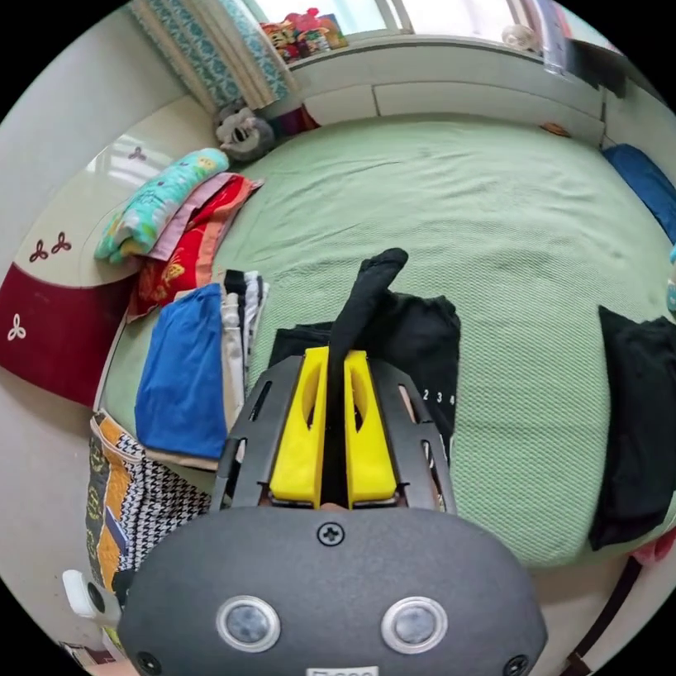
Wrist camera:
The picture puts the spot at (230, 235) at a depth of 0.674 m.
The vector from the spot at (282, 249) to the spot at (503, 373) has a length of 0.518 m.
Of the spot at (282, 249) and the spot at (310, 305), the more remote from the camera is the spot at (282, 249).
